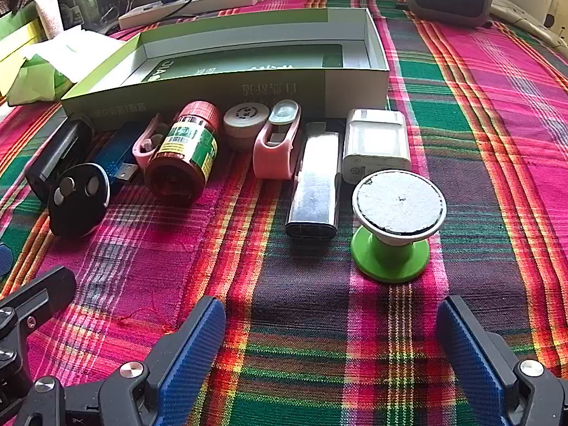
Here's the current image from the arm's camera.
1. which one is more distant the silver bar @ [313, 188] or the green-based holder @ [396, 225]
The silver bar, it's more distant.
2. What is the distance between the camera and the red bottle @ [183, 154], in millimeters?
That's 141 millimeters.
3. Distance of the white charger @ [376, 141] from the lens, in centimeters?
Maybe 16.0 centimeters.
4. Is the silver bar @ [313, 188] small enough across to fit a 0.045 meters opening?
Yes
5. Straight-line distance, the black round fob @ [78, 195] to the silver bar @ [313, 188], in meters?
Estimated: 0.127 meters.
